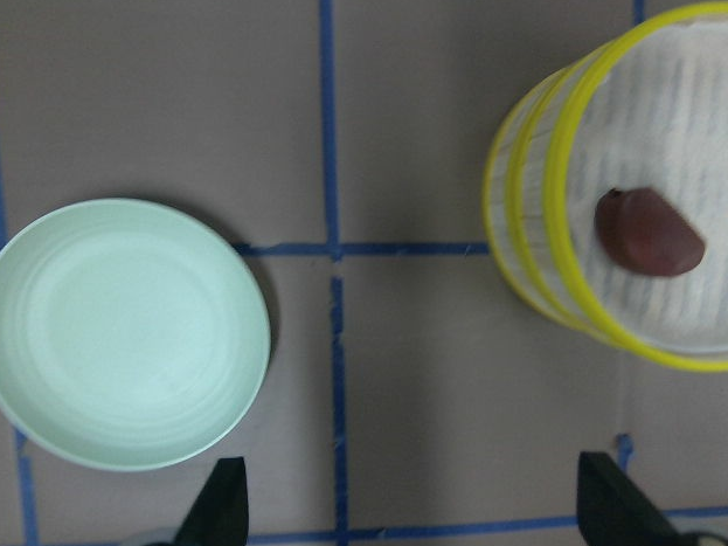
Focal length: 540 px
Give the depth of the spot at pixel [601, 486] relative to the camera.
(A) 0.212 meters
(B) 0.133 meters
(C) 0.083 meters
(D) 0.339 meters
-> (B) 0.133 meters
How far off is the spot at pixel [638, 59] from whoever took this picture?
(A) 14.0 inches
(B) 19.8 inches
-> (A) 14.0 inches
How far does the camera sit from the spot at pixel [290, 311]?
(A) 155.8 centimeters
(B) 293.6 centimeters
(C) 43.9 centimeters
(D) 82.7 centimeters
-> (C) 43.9 centimeters
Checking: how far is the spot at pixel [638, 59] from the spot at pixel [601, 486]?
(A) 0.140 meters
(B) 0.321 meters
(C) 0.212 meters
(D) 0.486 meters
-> (B) 0.321 meters
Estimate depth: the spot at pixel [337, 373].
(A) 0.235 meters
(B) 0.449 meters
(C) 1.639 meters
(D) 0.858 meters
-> (B) 0.449 meters
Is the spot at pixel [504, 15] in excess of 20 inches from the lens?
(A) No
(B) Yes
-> (A) No
